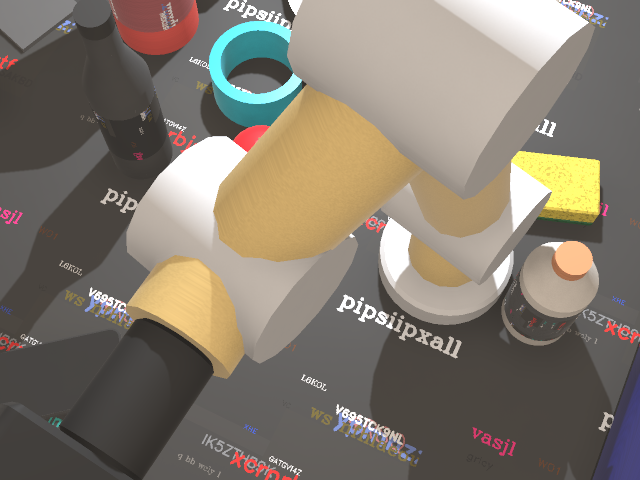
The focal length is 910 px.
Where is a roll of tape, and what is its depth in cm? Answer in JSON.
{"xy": [240, 51], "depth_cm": 94.9}
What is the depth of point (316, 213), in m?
0.46
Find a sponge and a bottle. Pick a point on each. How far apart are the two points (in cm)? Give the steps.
Sponge: pixel (566, 185), depth: about 88.0 cm
Bottle: pixel (121, 95), depth: about 77.8 cm
Difference in the image plane: about 41.6 cm
Depth difference = 88.0 - 77.8 = 10.2 cm
Distance = sqrt(difference in the image plane^2 + depth difference^2) = sqrt(41.6^2 + 10.2^2) = 42.8 cm
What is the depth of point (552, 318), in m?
0.77
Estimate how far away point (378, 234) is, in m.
0.89
